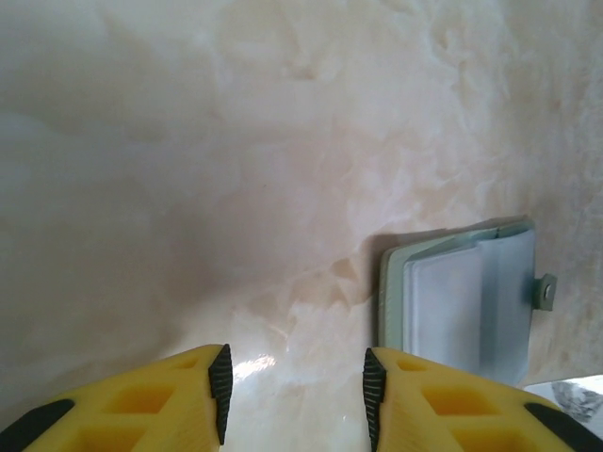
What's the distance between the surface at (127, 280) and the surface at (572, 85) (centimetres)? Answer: 33.6 centimetres
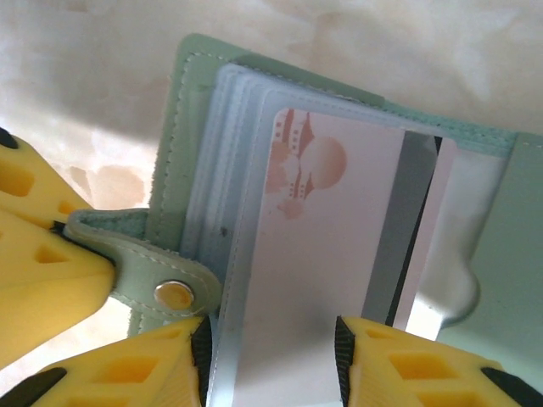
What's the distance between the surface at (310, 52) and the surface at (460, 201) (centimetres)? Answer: 7.0 centimetres
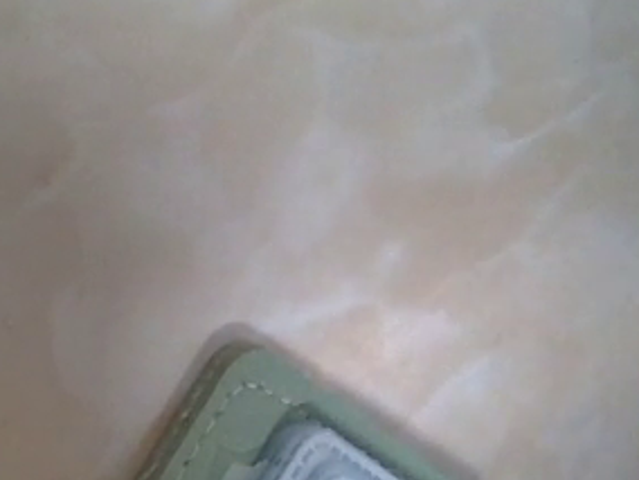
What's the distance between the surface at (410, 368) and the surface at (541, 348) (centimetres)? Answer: 2.8 centimetres
